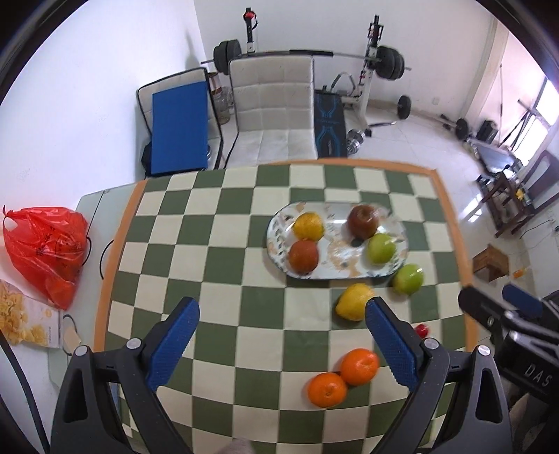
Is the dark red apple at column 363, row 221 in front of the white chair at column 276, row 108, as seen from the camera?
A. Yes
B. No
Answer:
A. Yes
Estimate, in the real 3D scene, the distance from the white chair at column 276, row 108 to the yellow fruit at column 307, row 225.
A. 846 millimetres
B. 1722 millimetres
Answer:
A. 846 millimetres
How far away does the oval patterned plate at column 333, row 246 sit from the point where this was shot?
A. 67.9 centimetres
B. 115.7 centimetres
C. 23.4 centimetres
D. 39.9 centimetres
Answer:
D. 39.9 centimetres
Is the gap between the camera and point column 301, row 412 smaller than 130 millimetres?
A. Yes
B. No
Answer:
B. No
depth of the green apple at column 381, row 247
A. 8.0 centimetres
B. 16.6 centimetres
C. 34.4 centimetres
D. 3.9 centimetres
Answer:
C. 34.4 centimetres
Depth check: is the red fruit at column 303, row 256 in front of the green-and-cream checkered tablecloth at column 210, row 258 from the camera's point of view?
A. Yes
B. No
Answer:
A. Yes
